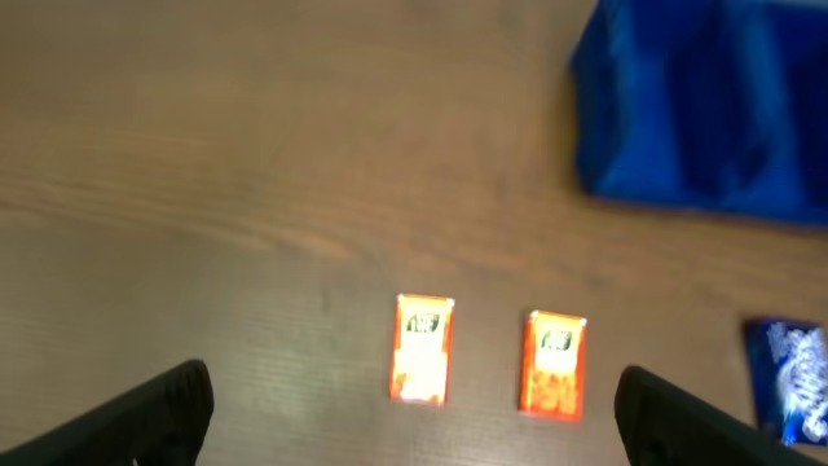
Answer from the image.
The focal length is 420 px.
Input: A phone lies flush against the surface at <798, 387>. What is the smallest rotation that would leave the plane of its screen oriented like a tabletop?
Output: Roughly 3 deg.
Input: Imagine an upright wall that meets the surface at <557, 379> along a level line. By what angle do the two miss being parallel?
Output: Roughly 86 deg.
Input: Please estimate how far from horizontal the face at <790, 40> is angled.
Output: Roughly 82 deg.
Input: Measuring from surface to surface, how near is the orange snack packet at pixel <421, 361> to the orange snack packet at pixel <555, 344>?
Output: Roughly 1.8 inches.
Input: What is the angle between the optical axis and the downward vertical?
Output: Roughly 21 deg.
